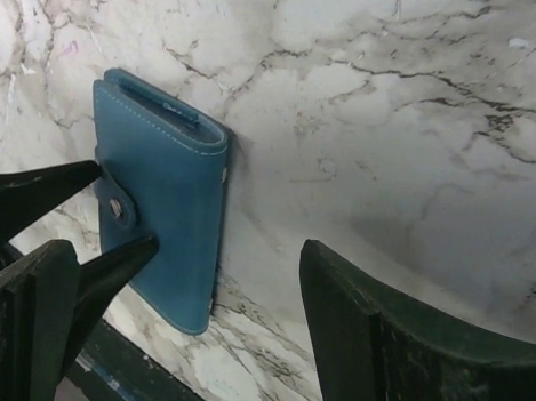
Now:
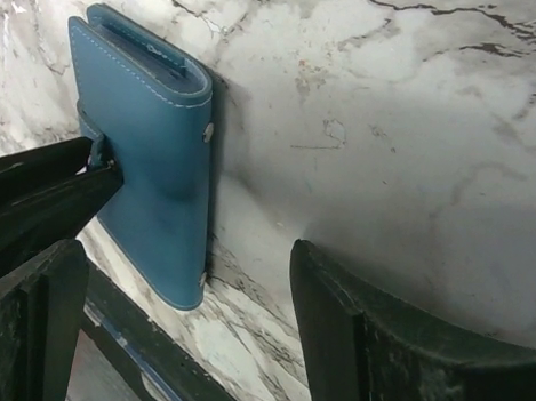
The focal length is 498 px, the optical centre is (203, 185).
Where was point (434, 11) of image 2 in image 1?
[401, 75]
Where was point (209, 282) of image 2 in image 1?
[212, 310]
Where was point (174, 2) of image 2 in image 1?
[187, 67]
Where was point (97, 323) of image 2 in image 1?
[88, 369]
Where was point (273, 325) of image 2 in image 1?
[273, 342]
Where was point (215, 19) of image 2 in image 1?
[224, 81]
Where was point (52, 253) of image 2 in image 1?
on the gripper
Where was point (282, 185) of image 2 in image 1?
[282, 214]
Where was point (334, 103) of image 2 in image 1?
[326, 144]
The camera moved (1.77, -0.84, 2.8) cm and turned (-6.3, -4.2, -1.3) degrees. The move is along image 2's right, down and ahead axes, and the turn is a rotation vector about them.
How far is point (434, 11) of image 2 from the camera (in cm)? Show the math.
Same point in image 1: (401, 75)
Lens distortion: small
With the camera's turn undone = (401, 75) rotated by (6.3, 4.2, 1.3) degrees = (455, 16)
Parallax in x = 455 − 434 = 21 px
Pixels from centre = 455 − 203 = 252 px
Depth = (focal length × move right − pixels from centre × move ahead) ÷ parallax = (498 × 1.77 − 252 × 2.8) ÷ 21 = (881.46 − 705.6) ÷ 21 = 175.86 ÷ 21 = 8.4 cm
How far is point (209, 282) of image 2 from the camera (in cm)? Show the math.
Same point in image 1: (212, 310)
Lens distortion: small
With the camera's turn undone = (212, 310) rotated by (6.3, 4.2, 1.3) degrees = (246, 254)
Parallax in x = 246 − 209 = 37 px
Pixels from centre = 246 − 203 = 43 px
Depth = (focal length × move right − pixels from centre × move ahead) ÷ parallax = (498 × 1.77 − 43 × 2.8) ÷ 37 = (881.46 − 120.4) ÷ 37 = 761.06 ÷ 37 = 20.6 cm
